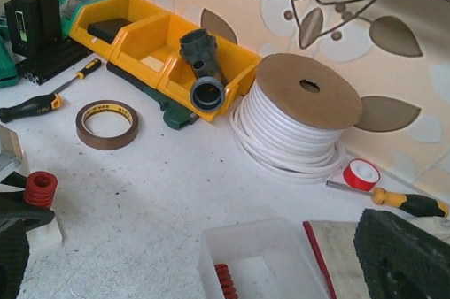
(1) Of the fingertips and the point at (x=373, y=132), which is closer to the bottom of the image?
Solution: The fingertips are nearer the bottom of the image than the point at (x=373, y=132).
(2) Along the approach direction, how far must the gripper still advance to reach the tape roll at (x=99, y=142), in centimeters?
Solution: That'd be 37.3 cm.
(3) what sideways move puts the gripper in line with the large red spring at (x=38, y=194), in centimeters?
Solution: I'd say 15.8 cm to the left.
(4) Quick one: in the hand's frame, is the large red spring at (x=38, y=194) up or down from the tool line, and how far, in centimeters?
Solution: Shift 16.9 cm down.
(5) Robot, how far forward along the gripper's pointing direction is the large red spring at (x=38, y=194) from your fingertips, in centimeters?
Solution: Estimated 21.3 cm.
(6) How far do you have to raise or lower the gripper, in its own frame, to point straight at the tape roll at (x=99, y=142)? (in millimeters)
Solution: Move the gripper 204 mm down.
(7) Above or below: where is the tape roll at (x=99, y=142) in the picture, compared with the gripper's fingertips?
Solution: In the picture, the tape roll at (x=99, y=142) is above the gripper's fingertips.
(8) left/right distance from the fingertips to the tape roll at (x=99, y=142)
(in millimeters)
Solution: 134 mm to the left or so.
